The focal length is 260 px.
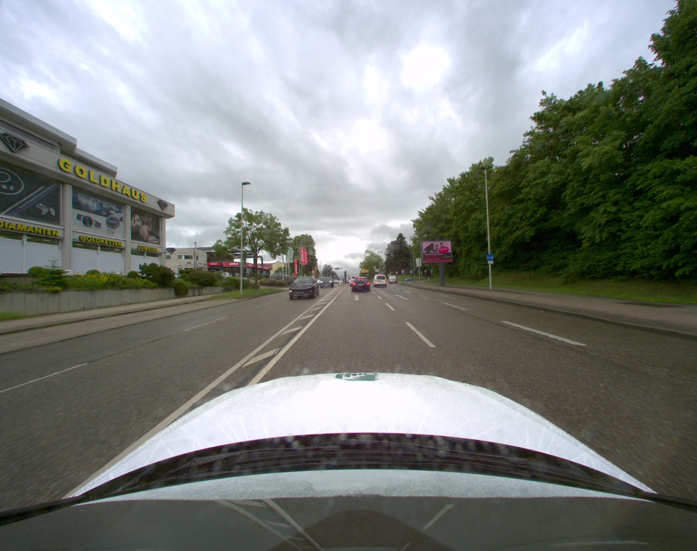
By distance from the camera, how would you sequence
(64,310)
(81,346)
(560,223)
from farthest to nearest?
(560,223) → (64,310) → (81,346)

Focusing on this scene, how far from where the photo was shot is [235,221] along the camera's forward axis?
83.7 ft

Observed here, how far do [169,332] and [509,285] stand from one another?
2710cm

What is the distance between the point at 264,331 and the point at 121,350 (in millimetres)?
3205

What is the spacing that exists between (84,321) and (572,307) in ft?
65.5

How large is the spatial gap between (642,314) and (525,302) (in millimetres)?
4635

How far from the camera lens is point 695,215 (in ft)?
34.6

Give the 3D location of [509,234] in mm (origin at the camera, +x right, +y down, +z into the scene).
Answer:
(13584, -3361, 22667)

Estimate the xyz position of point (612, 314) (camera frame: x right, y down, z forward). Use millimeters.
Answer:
(8700, 1362, 8772)

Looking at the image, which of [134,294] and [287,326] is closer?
[287,326]

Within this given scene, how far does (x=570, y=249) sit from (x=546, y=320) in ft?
51.3

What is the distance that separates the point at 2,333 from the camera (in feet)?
26.8

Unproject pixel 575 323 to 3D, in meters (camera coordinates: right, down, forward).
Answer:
(6.88, 1.50, 8.07)

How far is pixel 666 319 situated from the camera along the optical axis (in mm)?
7624

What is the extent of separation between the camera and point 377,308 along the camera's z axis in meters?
12.1

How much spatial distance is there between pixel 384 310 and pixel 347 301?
4.95 m

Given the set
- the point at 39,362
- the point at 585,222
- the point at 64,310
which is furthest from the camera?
the point at 585,222

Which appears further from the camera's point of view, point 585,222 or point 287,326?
point 585,222

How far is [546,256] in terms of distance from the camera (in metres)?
21.4

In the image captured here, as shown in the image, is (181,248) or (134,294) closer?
(134,294)

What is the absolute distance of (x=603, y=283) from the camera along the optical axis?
655 inches

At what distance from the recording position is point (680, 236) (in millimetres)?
11551

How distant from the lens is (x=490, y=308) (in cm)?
1173
